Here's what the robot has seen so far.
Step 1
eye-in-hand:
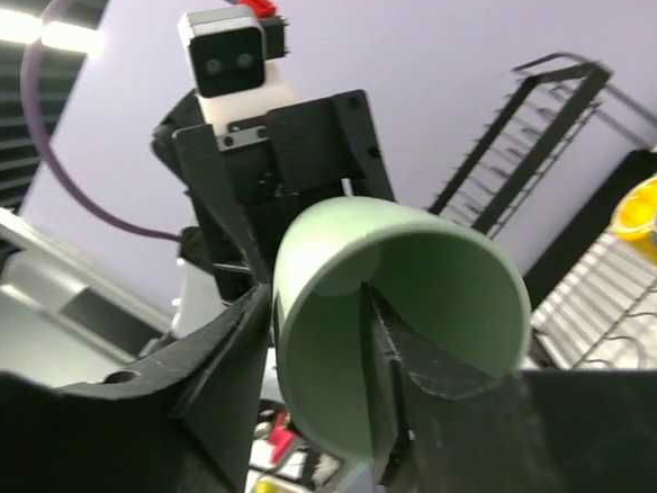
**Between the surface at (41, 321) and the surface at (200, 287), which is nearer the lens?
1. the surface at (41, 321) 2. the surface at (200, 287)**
2.

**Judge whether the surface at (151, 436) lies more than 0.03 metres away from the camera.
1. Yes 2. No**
1.

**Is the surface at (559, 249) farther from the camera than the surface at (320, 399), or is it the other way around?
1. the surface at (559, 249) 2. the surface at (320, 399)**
1.

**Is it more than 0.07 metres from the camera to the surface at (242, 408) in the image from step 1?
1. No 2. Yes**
2.

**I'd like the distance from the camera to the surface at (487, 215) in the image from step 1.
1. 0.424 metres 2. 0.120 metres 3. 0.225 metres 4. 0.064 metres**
1.

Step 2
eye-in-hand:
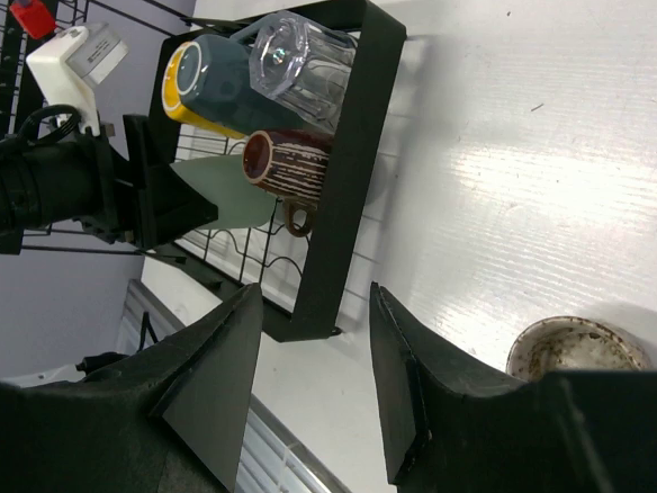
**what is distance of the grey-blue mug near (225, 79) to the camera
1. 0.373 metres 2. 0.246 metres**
1.

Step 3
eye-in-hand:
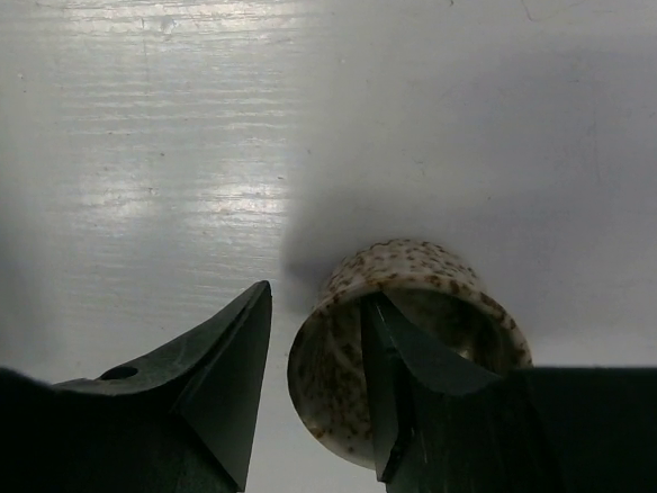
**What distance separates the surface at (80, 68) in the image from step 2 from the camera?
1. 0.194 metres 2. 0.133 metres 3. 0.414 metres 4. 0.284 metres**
4.

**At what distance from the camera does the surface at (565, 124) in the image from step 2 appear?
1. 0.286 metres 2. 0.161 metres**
1.

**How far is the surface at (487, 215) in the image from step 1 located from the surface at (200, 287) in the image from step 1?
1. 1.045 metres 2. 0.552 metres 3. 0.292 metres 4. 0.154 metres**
3.

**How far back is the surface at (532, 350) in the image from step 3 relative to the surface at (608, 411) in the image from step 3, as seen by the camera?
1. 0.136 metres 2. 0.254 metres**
1.

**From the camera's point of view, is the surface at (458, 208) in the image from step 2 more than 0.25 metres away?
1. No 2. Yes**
2.

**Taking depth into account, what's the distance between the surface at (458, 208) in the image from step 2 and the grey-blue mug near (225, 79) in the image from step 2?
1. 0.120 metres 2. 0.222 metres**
2.

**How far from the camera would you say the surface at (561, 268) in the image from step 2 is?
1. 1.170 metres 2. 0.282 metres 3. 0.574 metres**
2.

